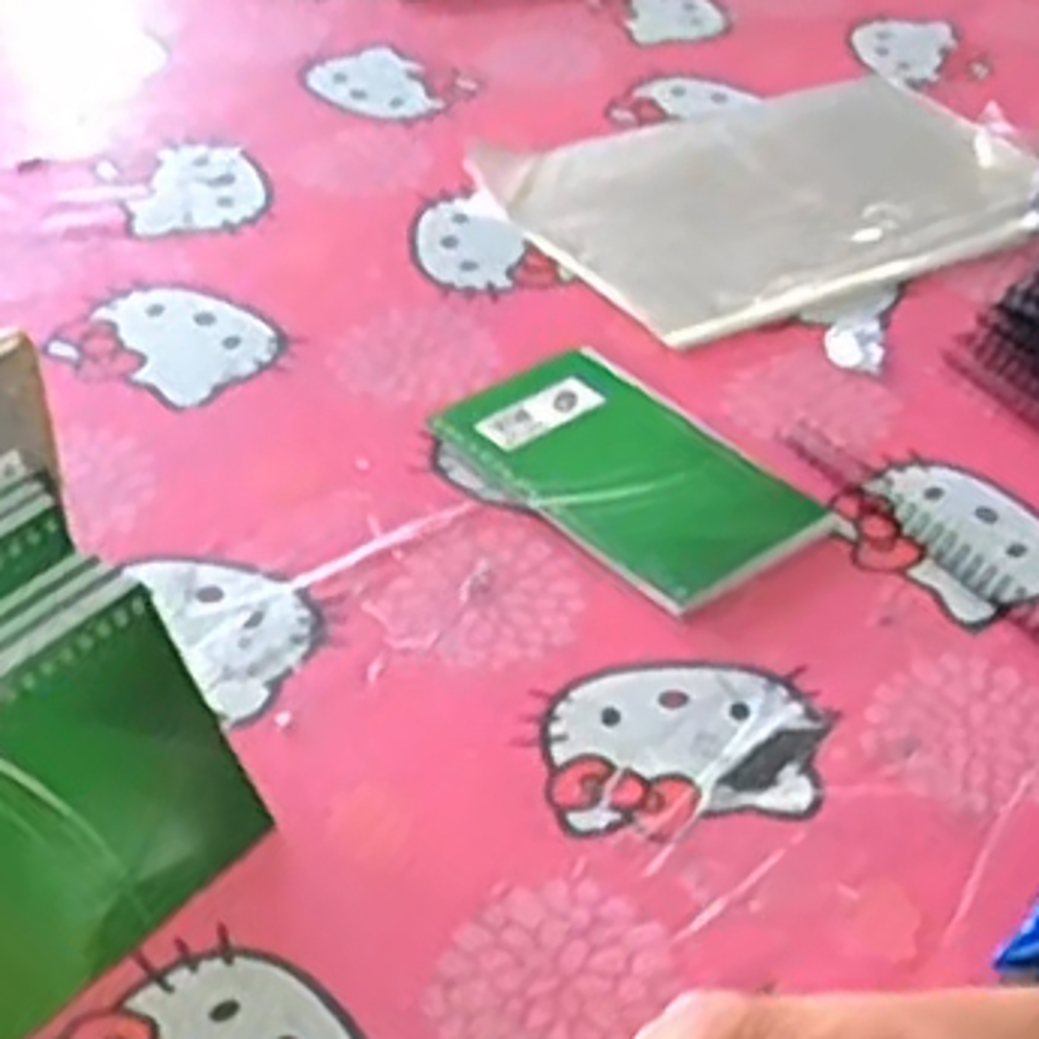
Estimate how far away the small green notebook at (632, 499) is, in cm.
63.1
